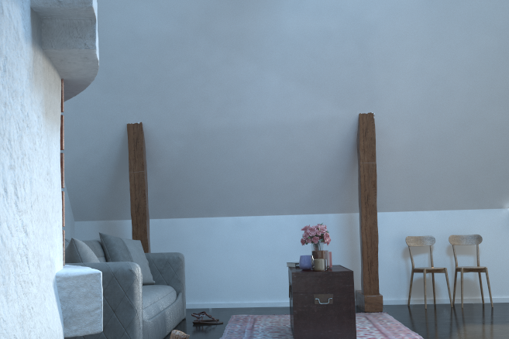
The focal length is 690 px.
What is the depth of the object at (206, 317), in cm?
610.8
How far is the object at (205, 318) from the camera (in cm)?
594.9
